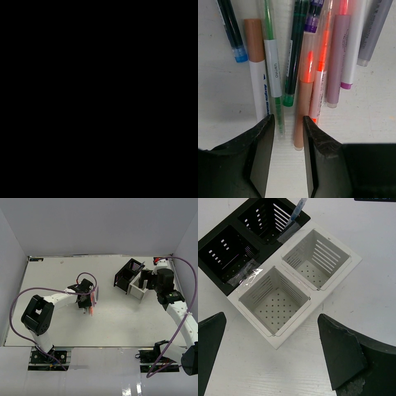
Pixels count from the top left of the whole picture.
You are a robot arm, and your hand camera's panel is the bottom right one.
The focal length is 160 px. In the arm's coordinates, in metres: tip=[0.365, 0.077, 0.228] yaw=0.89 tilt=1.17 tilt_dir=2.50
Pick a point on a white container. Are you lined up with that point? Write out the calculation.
White container: pixel (340, 280)
Where the gripper would land if it went straight down: (277, 327)
Error right in the picture ≈ 0.092 m
Error up in the picture ≈ 0.068 m
Picture right, in the arm's axes = (cos(yaw), sin(yaw)) = (cos(0.89), sin(0.89)) = (0.629, 0.777)
Picture up, in the arm's axes = (-sin(yaw), cos(yaw)) = (-0.777, 0.629)
Move = error right * picture right + error up * picture up = 0.092 * (0.629, 0.777) + 0.068 * (-0.777, 0.629) = (0.005, 0.114) m
New position = tip + move = (0.365, 0.077) + (0.005, 0.114) = (0.370, 0.191) m
Length of the move = sqrt(0.005^2 + 0.114^2) = 0.114 m
Lined up (within 0.02 m)? 0.114 >= 0.02, so no
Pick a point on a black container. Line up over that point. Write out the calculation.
Black container: pixel (224, 249)
Where the gripper would land if it went straight down: (277, 327)
Error right in the picture ≈ -0.106 m
Error up in the picture ≈ 0.151 m
Picture right, in the arm's axes = (cos(yaw), sin(yaw)) = (cos(0.89), sin(0.89)) = (0.629, 0.777)
Picture up, in the arm's axes = (-sin(yaw), cos(yaw)) = (-0.777, 0.629)
Move = error right * picture right + error up * picture up = -0.106 * (0.629, 0.777) + 0.151 * (-0.777, 0.629) = (-0.184, 0.013) m
New position = tip + move = (0.365, 0.077) + (-0.184, 0.013) = (0.181, 0.090) m
Length of the move = sqrt((-0.184)^2 + 0.013^2) = 0.184 m
Lined up before moving (within 0.02 m)? 0.184 >= 0.02, so no
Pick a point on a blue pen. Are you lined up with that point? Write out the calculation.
Blue pen: pixel (296, 210)
Where the gripper would land if it went straight down: (277, 327)
Error right in the picture ≈ 0.029 m
Error up in the picture ≈ 0.177 m
Picture right, in the arm's axes = (cos(yaw), sin(yaw)) = (cos(0.89), sin(0.89)) = (0.629, 0.777)
Picture up, in the arm's axes = (-sin(yaw), cos(yaw)) = (-0.777, 0.629)
Move = error right * picture right + error up * picture up = 0.029 * (0.629, 0.777) + 0.177 * (-0.777, 0.629) = (-0.119, 0.134) m
New position = tip + move = (0.365, 0.077) + (-0.119, 0.134) = (0.246, 0.211) m
Length of the move = sqrt((-0.119)^2 + 0.134^2) = 0.179 m
Lined up (within 0.02 m)? 0.179 >= 0.02, so no
